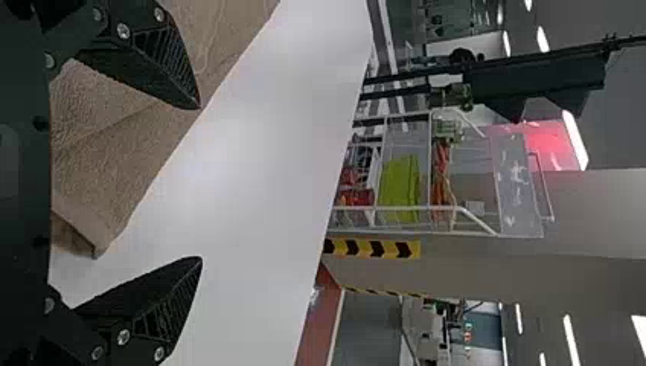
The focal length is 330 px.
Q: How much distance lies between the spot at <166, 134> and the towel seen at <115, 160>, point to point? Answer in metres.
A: approx. 0.054 metres
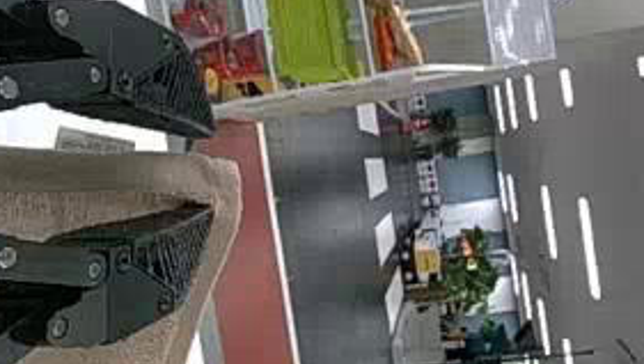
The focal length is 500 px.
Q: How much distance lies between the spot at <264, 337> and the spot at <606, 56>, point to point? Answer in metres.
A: approx. 2.251 metres
